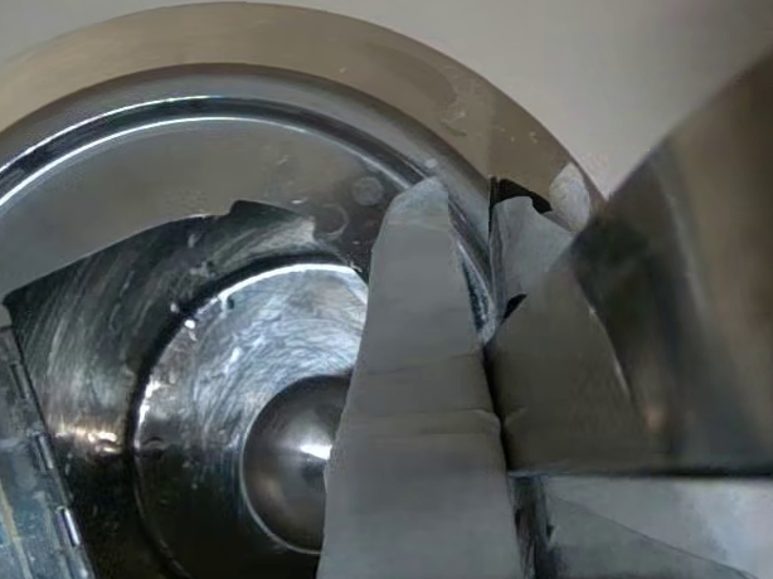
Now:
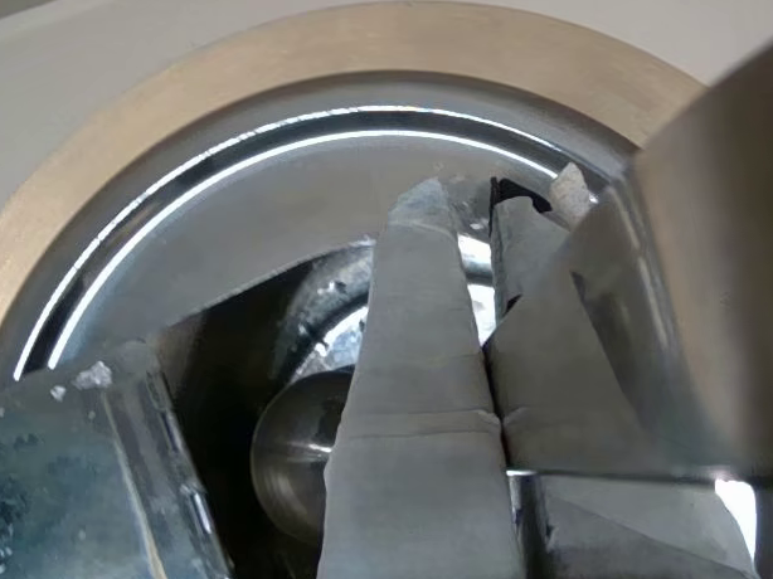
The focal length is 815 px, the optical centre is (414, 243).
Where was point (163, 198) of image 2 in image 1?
[18, 172]
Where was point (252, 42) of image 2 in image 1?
[103, 34]
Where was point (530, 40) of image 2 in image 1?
[350, 41]
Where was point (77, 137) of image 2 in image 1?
out of view
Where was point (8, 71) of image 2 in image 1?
out of view
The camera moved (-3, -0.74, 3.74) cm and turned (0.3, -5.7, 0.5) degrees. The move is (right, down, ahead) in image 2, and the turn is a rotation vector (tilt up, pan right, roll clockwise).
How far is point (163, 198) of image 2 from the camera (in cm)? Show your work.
Match in image 1: (18, 172)
Lens distortion: small
With the camera's turn undone = (18, 172) rotated by (-0.3, 5.7, -0.5) degrees = (113, 182)
Disparity in x = 113 - 163 = -50 px
Pixels from centre = 113 - 414 = -301 px
Depth = (focal length * move right - pixels from centre * move ahead) / disparity = (815 * (-3) - (-301) * 3.74) / (-50) = (-2445 - (-1125.74)) / (-50) = -1319.26 / (-50) = 26.4 cm
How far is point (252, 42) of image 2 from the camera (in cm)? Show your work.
Match in image 1: (103, 34)
Lens distortion: small
With the camera's turn undone = (103, 34) rotated by (-0.3, 5.7, -0.5) degrees = (191, 47)
Disparity in x = 191 - 252 = -61 px
Pixels from centre = 191 - 414 = -223 px
Depth = (focal length * move right - pixels from centre * move ahead) / disparity = (815 * (-3) - (-223) * 3.74) / (-61) = (-2445 - (-834.02)) / (-61) = -1610.98 / (-61) = 26.4 cm
